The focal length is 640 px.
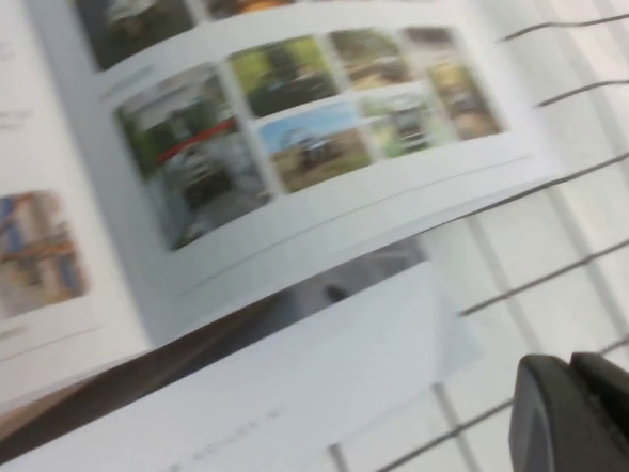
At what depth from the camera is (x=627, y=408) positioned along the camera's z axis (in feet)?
0.294

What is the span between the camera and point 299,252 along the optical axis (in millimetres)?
251

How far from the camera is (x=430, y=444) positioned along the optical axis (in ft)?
0.897

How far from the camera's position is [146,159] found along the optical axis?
252mm

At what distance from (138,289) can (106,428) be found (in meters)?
0.050

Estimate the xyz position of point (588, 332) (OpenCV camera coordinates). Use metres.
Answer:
(0.137, 0.048, 0.324)

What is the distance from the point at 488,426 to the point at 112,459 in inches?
6.25

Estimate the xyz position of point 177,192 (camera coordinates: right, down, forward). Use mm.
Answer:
(-53, -17, 248)

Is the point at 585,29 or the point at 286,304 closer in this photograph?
the point at 286,304

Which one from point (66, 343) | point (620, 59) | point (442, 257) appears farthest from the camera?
point (620, 59)

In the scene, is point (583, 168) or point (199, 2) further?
point (583, 168)

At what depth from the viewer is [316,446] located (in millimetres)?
256

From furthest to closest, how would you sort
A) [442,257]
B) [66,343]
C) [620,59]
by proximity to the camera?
[620,59], [442,257], [66,343]

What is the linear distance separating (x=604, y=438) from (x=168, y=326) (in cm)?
18.1

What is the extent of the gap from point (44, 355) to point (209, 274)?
62 mm

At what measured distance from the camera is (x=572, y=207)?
35.2 centimetres

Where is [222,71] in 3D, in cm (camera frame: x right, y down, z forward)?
(-3.8, -6.9, 27.0)

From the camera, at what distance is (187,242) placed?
24.3 centimetres

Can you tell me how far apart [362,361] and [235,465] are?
2.67 inches

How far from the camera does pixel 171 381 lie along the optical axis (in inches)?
9.63

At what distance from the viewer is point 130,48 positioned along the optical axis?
0.874ft

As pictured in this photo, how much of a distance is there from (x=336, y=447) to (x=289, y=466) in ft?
0.069
